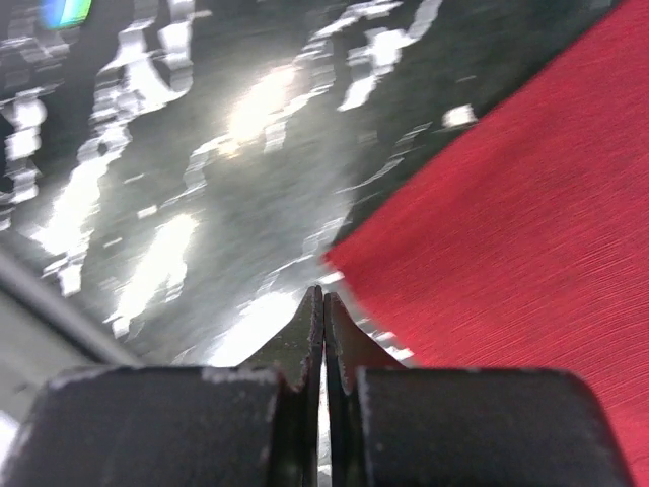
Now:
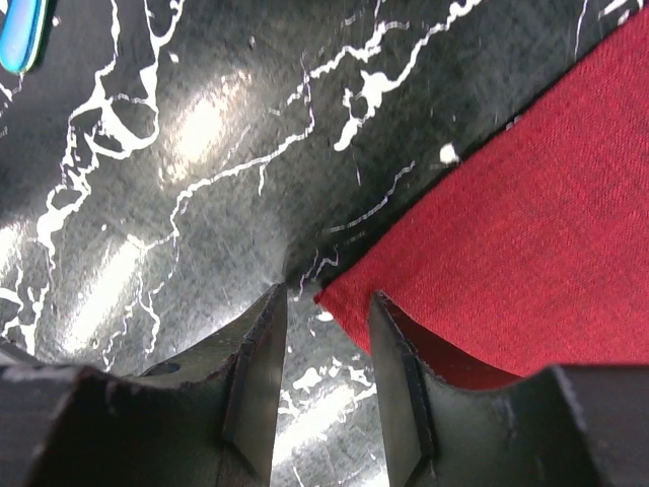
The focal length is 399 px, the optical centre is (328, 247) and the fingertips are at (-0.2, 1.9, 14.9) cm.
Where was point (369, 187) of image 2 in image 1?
[384, 145]
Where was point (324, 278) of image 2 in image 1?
[338, 236]
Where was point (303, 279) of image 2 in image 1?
[318, 237]
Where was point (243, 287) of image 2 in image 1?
[262, 241]
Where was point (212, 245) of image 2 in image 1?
[234, 197]
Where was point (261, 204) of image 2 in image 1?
[278, 160]
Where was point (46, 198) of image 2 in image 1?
[77, 151]
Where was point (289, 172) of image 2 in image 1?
[305, 130]
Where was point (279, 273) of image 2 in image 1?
[295, 228]
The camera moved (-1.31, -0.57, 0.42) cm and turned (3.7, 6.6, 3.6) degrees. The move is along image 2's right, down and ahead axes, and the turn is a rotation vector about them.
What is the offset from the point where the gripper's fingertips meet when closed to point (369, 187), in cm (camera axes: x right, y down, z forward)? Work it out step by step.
Same point in image 1: (384, 145)
Lens distortion: small
With the camera's turn undone = (384, 145) rotated by (-3.7, -6.6, -3.6) degrees = (332, 171)
Disparity in x = 332 - 369 = -37 px
Pixels from centre = 332 - 328 = 4 px
Depth = (focal length * move right - pixels from centre * move ahead) / disparity = (399 * (-1.31) - 4 * 0.42) / (-37) = (-522.69 - 1.68) / (-37) = -524.37 / (-37) = 14.2 cm
Right of the camera = (x - centre x) * depth / focal length = (369 - 328) * 14.2 / 399 = 1.5 cm
Down from the camera = (y - centre y) * depth / focal length = (187 - 247) * 14.2 / 399 = -2.1 cm
From the fingertips = (right, down, depth) - fingertips = (1.5, -2.1, 14.2) - (-0.2, 1.9, 14.9) = (1.7, -4.0, -0.7) cm
Would the fingertips close on that exact spot? no
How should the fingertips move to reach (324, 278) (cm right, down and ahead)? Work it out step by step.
Same point in image 1: (338, 236)
Lens distortion: small
With the camera's turn undone = (338, 236) rotated by (-3.7, -6.6, -3.6) degrees = (292, 263)
Disparity in x = 292 - 324 = -32 px
Pixels from centre = 292 - 328 = -36 px
Depth = (focal length * move right - pixels from centre * move ahead) / disparity = (399 * (-1.31) - (-36) * 0.42) / (-32) = (-522.69 - (-15.12)) / (-32) = -507.57 / (-32) = 15.9 cm
Right of the camera = (x - centre x) * depth / focal length = (324 - 328) * 15.9 / 399 = -0.2 cm
Down from the camera = (y - centre y) * depth / focal length = (278 - 247) * 15.9 / 399 = 1.2 cm
From the fingertips = (right, down, depth) - fingertips = (-0.2, 1.2, 15.9) - (-0.2, 1.9, 14.9) = (0.0, -0.7, 1.0) cm
Would the fingertips close on that exact spot? maybe
